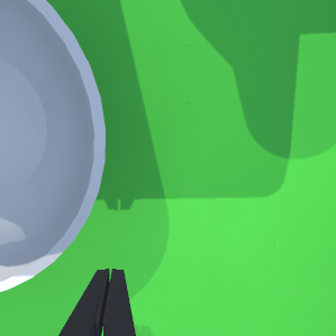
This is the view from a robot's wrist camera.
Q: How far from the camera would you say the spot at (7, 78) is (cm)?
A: It's about 12.1 centimeters away.
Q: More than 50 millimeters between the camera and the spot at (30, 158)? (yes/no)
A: Yes.
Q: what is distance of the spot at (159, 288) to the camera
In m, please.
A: About 0.145 meters.
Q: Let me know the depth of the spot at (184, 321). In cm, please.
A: That's 14.8 centimeters.
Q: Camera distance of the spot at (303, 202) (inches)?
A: About 5.6 inches.
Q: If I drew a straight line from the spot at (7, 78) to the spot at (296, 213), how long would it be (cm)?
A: About 11.2 centimeters, straight-line.
